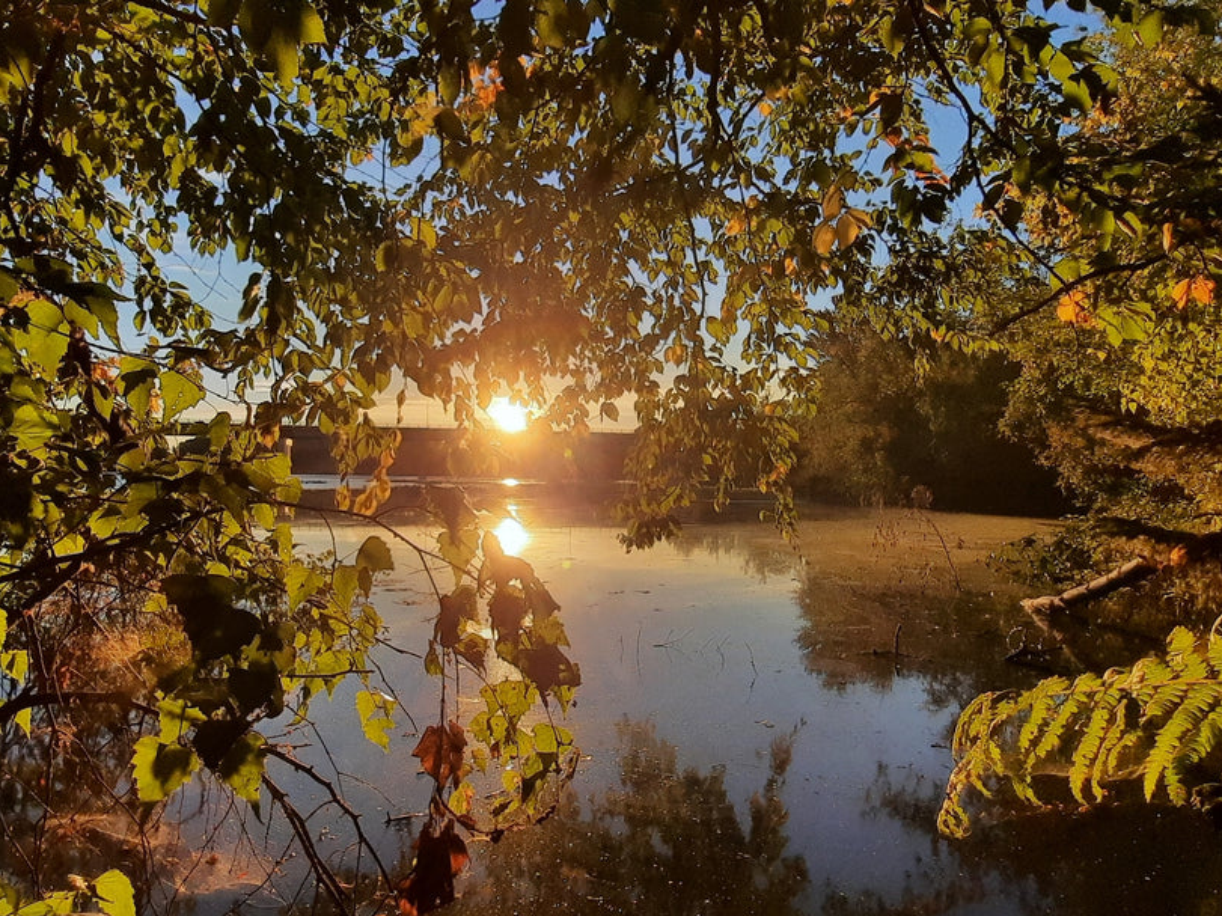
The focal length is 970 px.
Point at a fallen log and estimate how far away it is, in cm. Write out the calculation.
Position in the image: (1081, 598)
Opposite edges: (1007, 657), (1151, 558)
Apparent span = √((1151 − 1007)² + (657 − 558)²) = 175 px
Physical span ≈ 88.4 cm
Depth = focal length × physical span ÷ apparent span = 970 × 88.4 ÷ 175 = 490.0 cm
